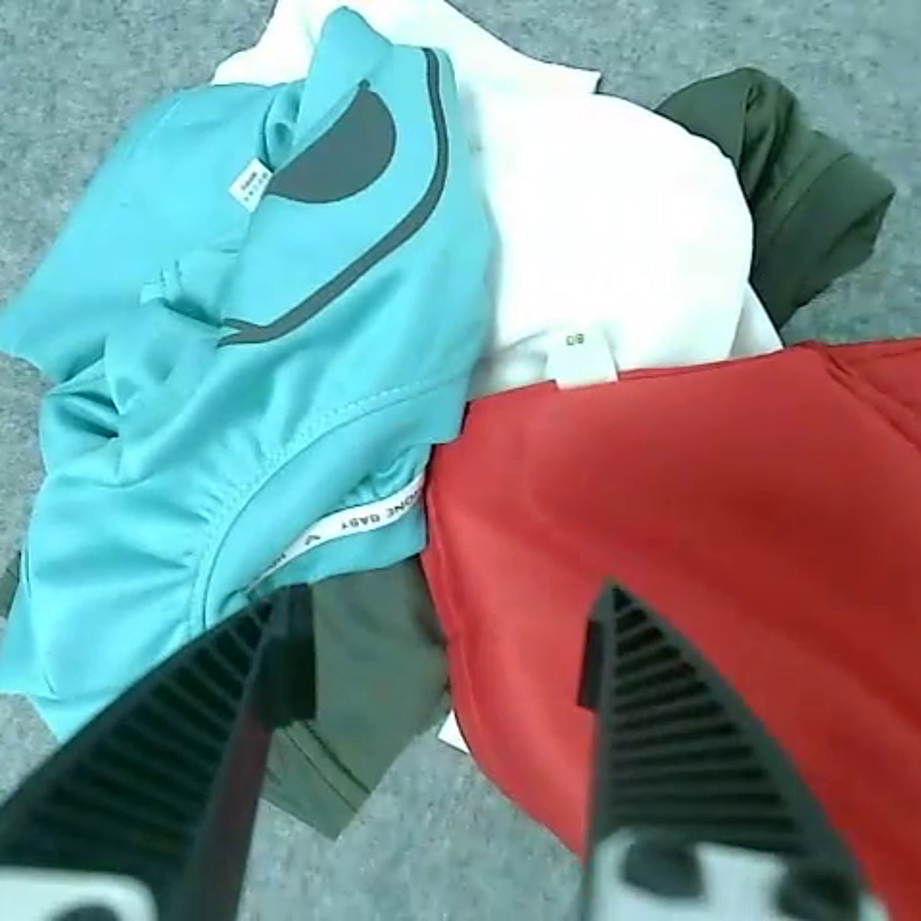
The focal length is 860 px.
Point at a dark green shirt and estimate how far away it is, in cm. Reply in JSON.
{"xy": [789, 164], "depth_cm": 27.0}
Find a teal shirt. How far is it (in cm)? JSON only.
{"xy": [252, 346], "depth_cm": 21.2}
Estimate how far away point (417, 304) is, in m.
0.219
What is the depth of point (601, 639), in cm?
11.6
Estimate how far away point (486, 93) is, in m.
0.258
